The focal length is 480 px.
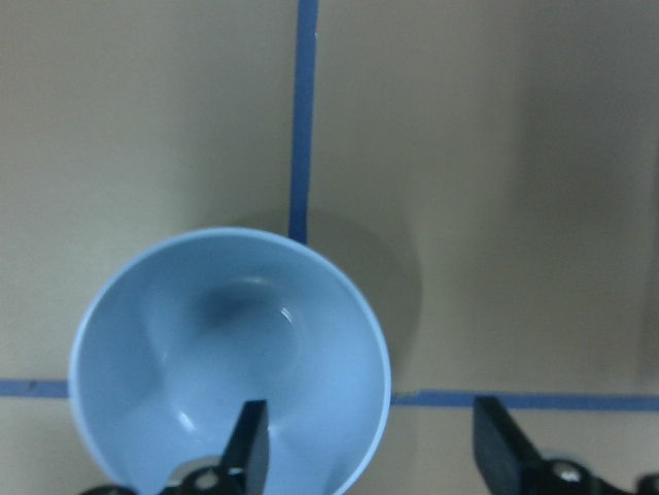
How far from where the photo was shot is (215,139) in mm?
241

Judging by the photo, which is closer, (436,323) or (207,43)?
(207,43)

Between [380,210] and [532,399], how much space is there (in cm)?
13.6

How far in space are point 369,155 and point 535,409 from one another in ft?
0.552

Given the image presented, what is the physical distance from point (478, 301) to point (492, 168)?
71mm

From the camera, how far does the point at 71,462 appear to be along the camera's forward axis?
258 millimetres

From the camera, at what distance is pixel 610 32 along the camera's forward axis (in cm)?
24.3

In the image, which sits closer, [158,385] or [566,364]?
[158,385]

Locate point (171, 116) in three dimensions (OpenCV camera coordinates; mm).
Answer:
(-80, -67, 238)

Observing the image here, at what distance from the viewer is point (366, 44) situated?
0.238 metres

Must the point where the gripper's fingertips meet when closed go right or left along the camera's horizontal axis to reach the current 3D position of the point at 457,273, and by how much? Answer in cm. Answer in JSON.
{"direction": "right", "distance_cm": 5.4}

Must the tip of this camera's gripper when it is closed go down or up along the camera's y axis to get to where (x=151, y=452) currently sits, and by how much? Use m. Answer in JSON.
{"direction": "down", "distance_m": 0.035}

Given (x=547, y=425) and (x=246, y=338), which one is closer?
(x=246, y=338)

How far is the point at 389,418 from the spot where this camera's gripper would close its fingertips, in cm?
11.0

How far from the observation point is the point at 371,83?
0.241m

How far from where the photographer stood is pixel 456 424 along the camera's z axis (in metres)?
0.265

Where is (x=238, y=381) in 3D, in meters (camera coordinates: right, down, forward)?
(-0.048, 0.068, 0.247)

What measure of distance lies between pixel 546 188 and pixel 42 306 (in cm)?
27.0

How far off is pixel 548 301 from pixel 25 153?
0.924ft

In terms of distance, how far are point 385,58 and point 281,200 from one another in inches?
3.48

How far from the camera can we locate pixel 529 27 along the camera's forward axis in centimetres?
24.1

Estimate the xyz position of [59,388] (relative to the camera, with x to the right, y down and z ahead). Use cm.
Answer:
(-14.5, 7.3, 25.2)

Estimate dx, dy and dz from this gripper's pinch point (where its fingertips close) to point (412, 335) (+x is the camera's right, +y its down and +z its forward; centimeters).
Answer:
(3.1, -1.1, 9.7)

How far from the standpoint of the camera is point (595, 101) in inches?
9.73

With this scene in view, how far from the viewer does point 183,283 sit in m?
0.226
